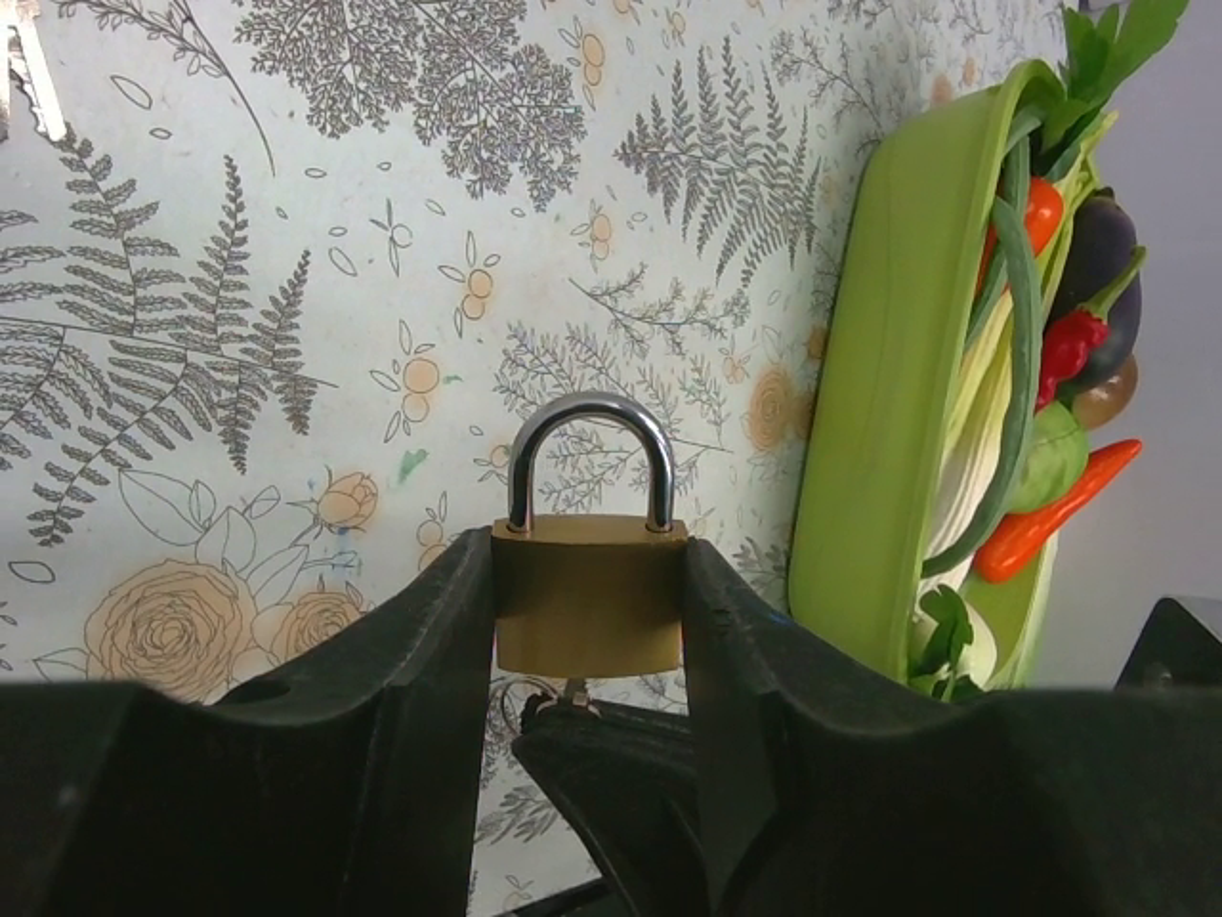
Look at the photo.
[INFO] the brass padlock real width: 35 millimeters
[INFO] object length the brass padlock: 52 millimeters
